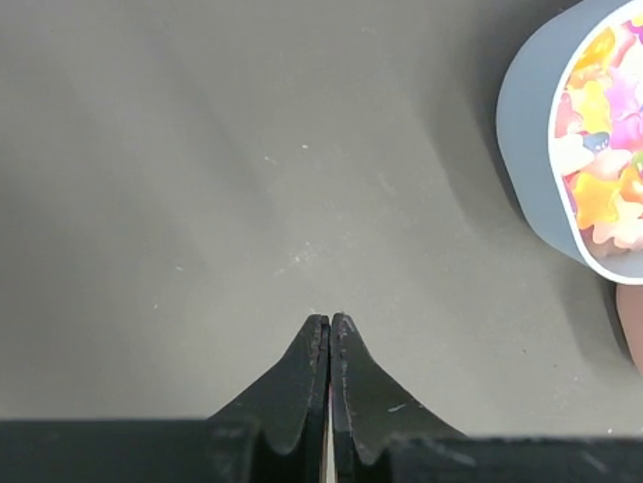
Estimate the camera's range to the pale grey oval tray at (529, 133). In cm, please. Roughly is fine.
Maybe 18 centimeters.
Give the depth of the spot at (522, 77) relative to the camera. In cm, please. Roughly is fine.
19 centimeters from the camera.
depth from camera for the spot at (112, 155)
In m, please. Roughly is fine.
I'd say 0.19 meters.
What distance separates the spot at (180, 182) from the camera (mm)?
I'd say 193 millimeters.
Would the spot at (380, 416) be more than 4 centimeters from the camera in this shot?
yes
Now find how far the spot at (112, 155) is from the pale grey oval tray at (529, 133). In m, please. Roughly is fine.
Roughly 0.14 meters.
